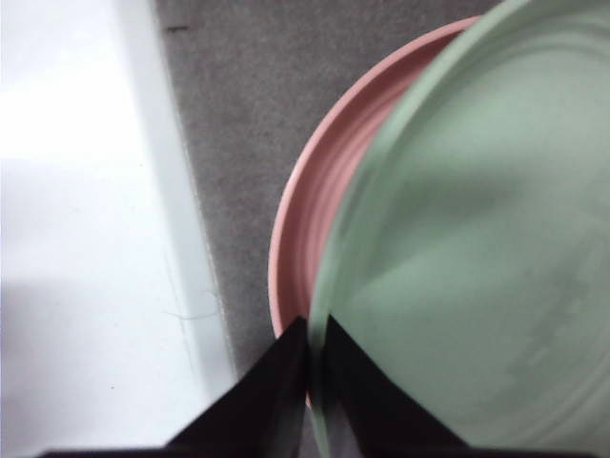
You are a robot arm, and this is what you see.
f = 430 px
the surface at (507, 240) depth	0.165 m
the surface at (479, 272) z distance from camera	0.165 m
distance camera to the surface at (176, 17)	0.181 m
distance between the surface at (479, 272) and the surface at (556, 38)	0.082 m
